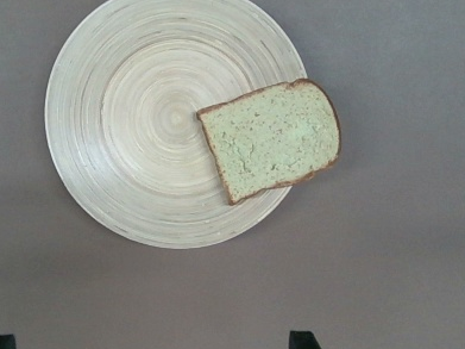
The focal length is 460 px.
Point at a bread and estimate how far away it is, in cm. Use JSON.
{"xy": [271, 137], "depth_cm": 50.9}
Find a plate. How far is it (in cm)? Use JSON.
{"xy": [169, 49], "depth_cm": 53.3}
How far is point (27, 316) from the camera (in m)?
0.597
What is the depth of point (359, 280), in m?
0.581
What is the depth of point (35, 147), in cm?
56.7
